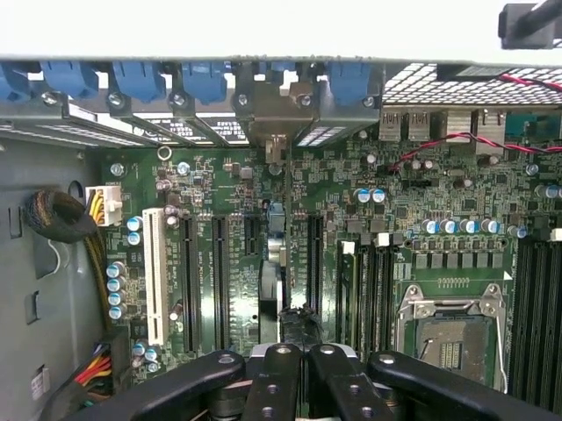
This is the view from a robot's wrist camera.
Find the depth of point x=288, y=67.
Approximately 4.2 inches.
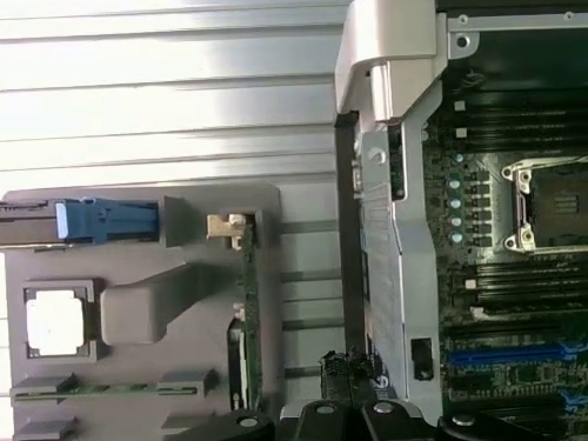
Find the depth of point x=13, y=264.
Approximately 14.9 inches.
